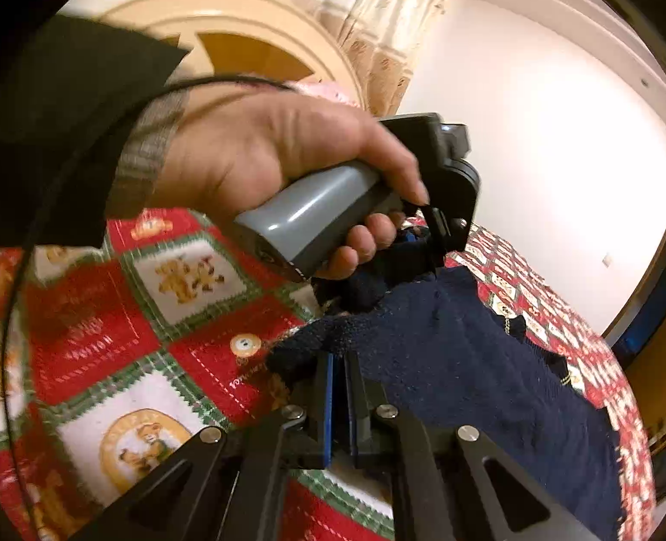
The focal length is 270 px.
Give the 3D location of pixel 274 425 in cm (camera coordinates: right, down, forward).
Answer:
(-1.8, 4.7, 6.9)

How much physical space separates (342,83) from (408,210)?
1199 millimetres

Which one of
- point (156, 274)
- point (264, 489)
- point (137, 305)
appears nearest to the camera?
point (264, 489)

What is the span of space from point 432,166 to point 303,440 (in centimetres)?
14.6

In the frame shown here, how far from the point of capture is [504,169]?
4.912 feet

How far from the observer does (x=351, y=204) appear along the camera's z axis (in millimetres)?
121

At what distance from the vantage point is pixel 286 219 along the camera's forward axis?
0.323 feet

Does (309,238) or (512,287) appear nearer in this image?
(309,238)

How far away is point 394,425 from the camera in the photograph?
0.07 meters

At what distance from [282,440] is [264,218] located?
0.248 feet

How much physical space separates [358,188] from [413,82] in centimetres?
200.7

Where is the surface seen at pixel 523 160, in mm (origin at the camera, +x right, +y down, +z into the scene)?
(1354, -819, 1407)

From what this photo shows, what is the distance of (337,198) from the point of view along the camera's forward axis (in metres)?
0.11

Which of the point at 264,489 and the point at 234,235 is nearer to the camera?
the point at 264,489

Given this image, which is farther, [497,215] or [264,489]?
[497,215]

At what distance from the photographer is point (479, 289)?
0.36 metres

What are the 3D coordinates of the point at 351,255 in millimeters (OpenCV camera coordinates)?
(9, -7, 125)

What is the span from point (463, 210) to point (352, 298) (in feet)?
0.34

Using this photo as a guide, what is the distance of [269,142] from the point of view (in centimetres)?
9.2

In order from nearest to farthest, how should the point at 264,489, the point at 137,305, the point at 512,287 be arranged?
1. the point at 264,489
2. the point at 137,305
3. the point at 512,287

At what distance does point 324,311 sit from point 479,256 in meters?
0.51

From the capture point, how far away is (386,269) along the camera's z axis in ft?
0.72

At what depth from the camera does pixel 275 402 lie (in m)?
0.12
